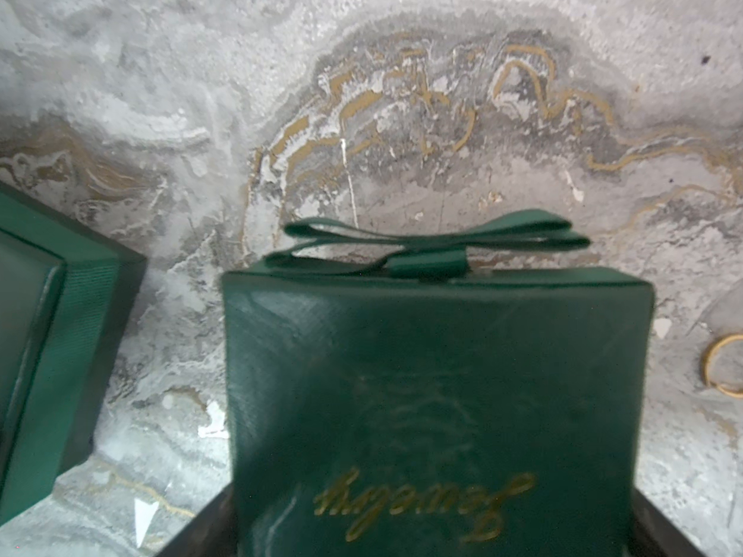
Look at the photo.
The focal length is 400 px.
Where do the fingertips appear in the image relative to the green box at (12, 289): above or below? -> below
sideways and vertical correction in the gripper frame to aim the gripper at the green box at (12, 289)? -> left 11.6 cm; up 3.5 cm
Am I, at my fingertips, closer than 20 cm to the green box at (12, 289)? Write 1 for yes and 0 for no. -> 1
